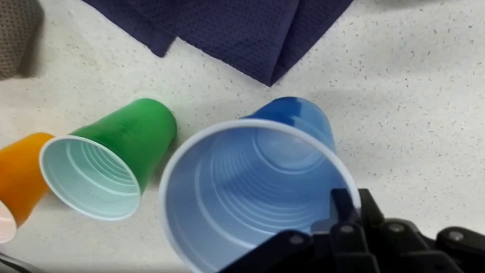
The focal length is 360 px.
- Give your best guess for how wide the green cup near [100, 160] is.
- 12.0 cm
- How far away does the blue plastic cup near [254, 171] sit from the point where this was shot?
- 25.0 cm
- Report the point-to-point distance between the brown towel near [1, 20] and the orange cup near [6, 186].
- 15.7 cm
